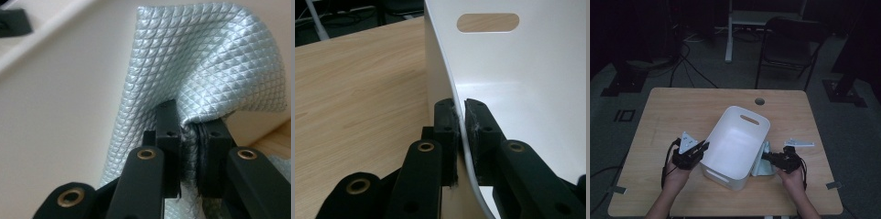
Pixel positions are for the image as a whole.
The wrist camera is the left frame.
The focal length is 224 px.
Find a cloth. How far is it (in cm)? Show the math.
Position in the image: (201, 59)
Endpoints: (145, 6), (191, 120)
Span in the image = sqrt((191 - 145)**2 + (120 - 6)**2) = 123 px
True span ~ 4.5 cm
Depth = focal length * true span / span in the image = 224 * 4.5 / 123 = 8.2 cm
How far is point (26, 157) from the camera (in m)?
0.108
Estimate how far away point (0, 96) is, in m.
0.084
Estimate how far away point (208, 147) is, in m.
0.076
